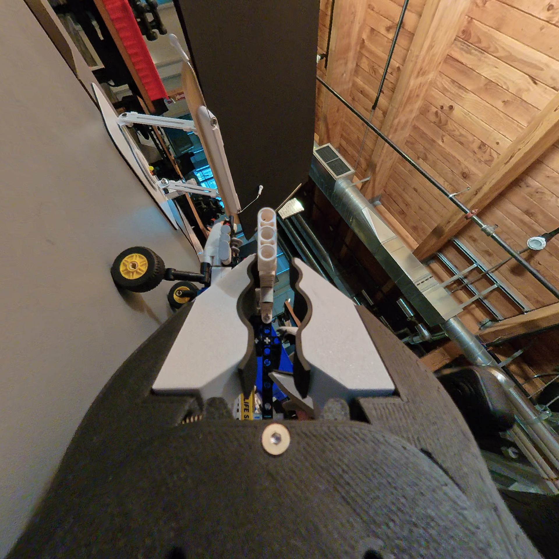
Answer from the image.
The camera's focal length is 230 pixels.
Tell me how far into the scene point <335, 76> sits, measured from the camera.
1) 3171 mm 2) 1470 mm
1
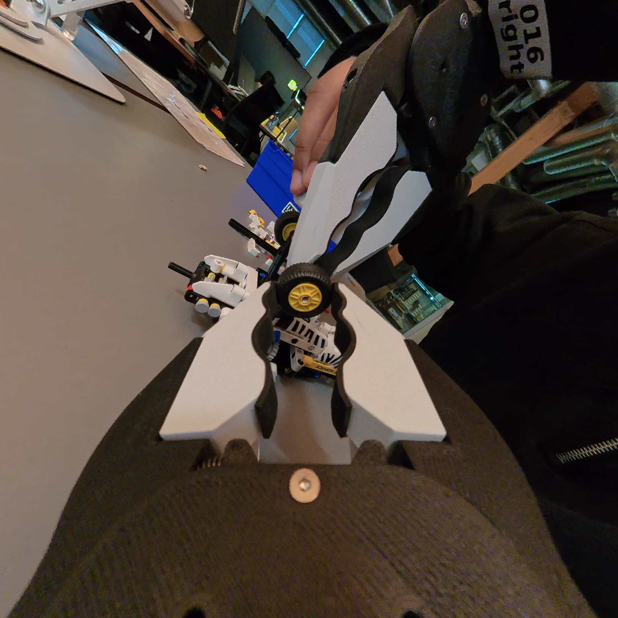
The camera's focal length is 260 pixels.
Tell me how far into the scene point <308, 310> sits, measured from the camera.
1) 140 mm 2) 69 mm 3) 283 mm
1
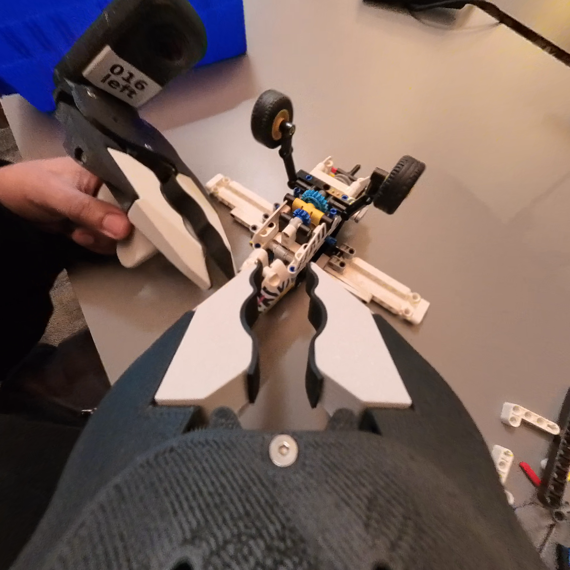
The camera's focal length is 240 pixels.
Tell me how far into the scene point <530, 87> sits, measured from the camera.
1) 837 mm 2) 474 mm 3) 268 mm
3
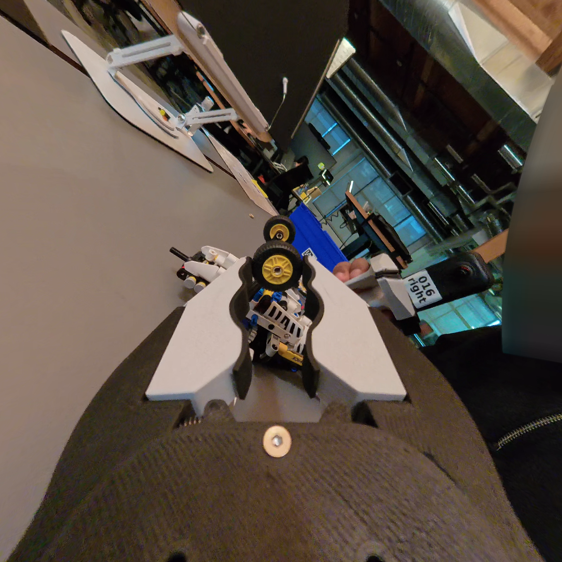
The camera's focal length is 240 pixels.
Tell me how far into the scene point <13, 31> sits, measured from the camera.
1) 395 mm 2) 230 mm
2
